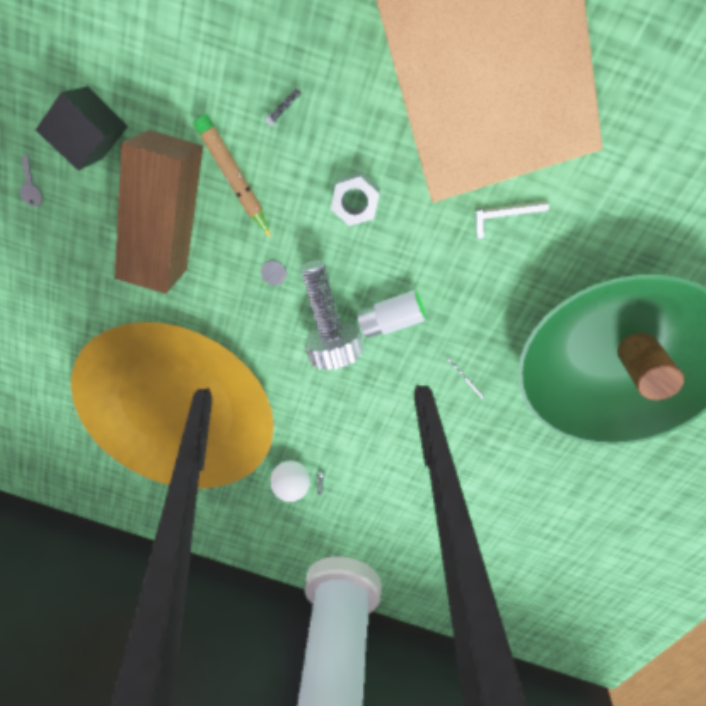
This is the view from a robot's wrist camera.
The z-distance from the camera to the battery at (391, 314) is 43.1 centimeters.
The estimated depth of the box at (480, 12) from the camera is 32.1 centimeters.
As far as I can tell, the hex key at (505, 212) is 39.9 centimeters from the camera.
Measured from the camera, the block at (156, 208) is 37.5 centimeters away.
The box at (480, 12) and the marker at (231, 171) sit about 19.2 centimeters from each other.
As far as I can tell, the bolt at (282, 108) is 37.1 centimeters from the camera.
As the crow flies, the battery at (391, 314) to the point at (490, 299) is 8.2 centimeters.
